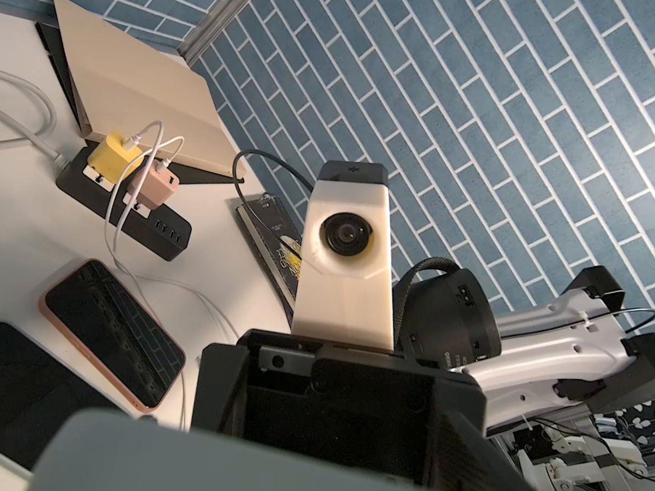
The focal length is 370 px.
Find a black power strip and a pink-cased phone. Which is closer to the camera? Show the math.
Black power strip: at (160, 236), depth ≈ 44.2 cm
Pink-cased phone: at (113, 333), depth ≈ 35.9 cm
Comparison: 35.9 < 44.2
Closer to the camera: pink-cased phone
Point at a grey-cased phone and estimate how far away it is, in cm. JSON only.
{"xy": [14, 388], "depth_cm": 28.1}
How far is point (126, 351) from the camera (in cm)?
36.0
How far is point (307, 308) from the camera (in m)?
0.14
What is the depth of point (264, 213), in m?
0.67
